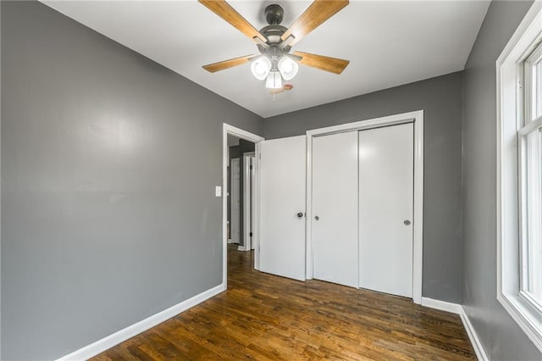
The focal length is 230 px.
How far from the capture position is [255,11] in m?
1.54

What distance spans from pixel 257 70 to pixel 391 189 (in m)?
2.09

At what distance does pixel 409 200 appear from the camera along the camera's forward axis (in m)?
2.60

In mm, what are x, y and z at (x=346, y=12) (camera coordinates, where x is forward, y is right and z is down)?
(1542, 507, -1124)

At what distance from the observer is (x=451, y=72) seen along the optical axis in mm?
2328

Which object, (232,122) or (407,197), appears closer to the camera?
(407,197)

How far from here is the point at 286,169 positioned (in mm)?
3381

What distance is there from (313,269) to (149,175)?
7.97 feet

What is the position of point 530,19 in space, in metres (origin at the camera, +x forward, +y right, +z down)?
(1.02, 1.15, -0.72)

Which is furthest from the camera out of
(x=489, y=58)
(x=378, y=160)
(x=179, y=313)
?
(x=378, y=160)

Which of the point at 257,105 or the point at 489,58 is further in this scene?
the point at 257,105

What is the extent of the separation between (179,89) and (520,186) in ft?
9.11

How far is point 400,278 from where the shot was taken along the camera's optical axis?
8.69ft

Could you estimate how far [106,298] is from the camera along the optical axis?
1804 mm

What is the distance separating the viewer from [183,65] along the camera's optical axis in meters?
2.24

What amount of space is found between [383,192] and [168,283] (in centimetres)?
255

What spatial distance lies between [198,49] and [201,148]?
39.9 inches

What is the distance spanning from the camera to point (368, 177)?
2.85m

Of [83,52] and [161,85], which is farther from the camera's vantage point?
[161,85]

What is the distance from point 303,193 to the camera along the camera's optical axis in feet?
10.6

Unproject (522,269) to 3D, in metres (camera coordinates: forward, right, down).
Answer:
(1.25, 1.36, 0.48)

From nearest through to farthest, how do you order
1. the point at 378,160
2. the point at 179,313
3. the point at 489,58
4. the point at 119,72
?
the point at 489,58
the point at 119,72
the point at 179,313
the point at 378,160

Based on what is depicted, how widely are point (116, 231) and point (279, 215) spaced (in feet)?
6.81
